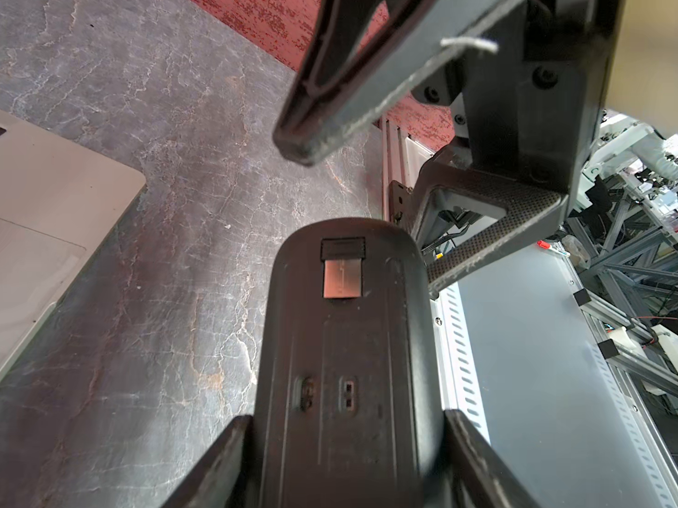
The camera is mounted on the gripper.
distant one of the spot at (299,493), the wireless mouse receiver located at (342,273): wireless mouse receiver located at (342,273)
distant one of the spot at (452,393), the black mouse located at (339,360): spot at (452,393)
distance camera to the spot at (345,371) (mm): 83
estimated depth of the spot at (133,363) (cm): 21.0
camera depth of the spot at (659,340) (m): 0.720
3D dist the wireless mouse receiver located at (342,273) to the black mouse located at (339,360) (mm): 24
